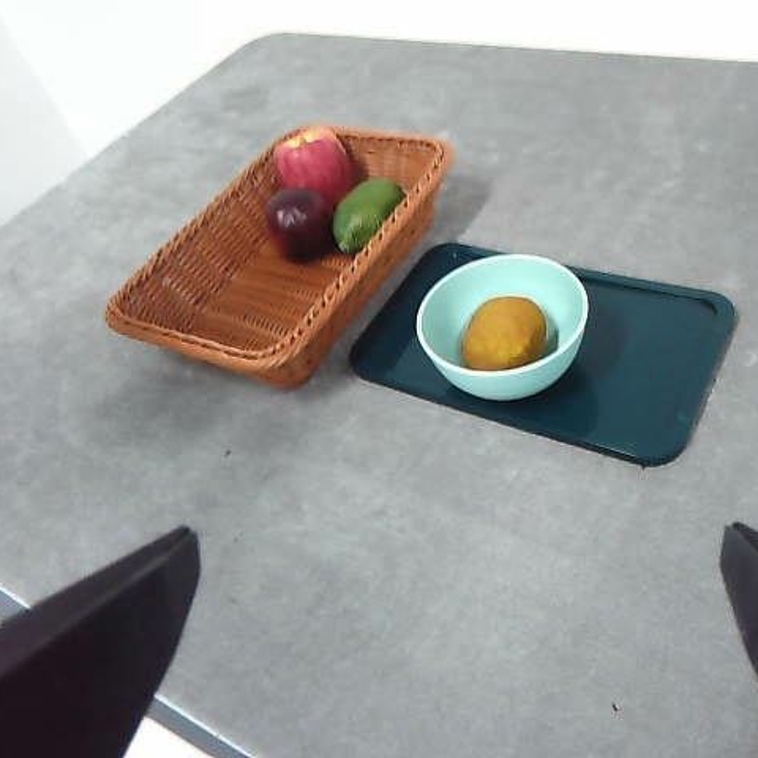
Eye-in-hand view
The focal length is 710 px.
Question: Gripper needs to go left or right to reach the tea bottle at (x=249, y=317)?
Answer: not found

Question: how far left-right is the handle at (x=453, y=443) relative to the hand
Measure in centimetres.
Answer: no handle visible

